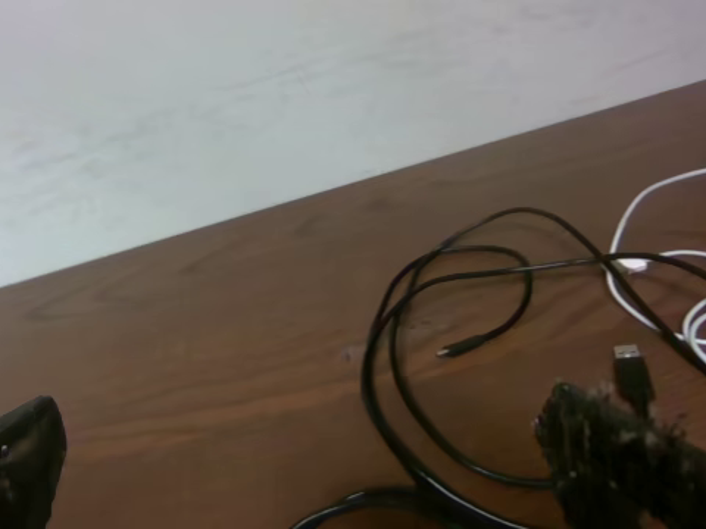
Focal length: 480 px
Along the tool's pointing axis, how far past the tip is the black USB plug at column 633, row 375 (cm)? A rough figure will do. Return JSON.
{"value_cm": 15}

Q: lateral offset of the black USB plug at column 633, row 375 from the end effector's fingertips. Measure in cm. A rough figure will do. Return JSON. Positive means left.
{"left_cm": -19}

